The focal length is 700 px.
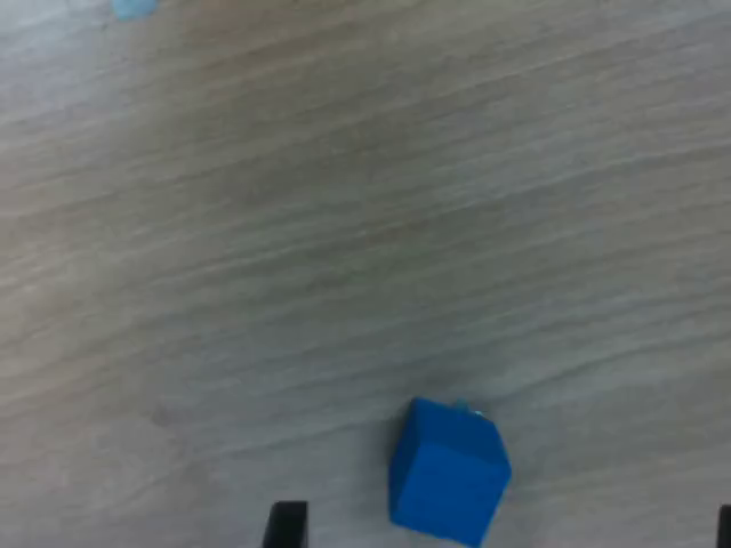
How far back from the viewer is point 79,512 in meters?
0.213

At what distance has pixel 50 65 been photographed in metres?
0.178

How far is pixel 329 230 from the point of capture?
0.190m

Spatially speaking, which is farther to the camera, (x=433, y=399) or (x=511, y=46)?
(x=433, y=399)

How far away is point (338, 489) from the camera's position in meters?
0.211

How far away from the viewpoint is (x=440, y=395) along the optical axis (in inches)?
7.98

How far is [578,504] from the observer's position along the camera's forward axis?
0.696 ft

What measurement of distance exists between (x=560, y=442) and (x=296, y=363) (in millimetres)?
81

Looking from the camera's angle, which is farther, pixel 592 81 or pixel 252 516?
pixel 252 516

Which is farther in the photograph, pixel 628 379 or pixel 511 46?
pixel 628 379

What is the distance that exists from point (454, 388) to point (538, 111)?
80 millimetres

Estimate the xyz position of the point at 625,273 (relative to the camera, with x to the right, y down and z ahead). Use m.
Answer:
(0.072, -0.001, 0.193)

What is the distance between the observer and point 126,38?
17.7 cm

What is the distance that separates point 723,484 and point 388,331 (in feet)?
0.364

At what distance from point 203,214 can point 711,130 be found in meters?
0.135

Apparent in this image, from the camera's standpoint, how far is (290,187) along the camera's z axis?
187 millimetres

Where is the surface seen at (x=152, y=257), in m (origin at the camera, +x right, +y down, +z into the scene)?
(-0.058, -0.005, 0.192)

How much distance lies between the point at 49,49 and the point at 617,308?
16.4 cm

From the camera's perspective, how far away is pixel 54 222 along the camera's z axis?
0.189m

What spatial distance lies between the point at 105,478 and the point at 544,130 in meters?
0.161

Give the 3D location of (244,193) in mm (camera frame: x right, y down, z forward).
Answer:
(-32, -22, 187)
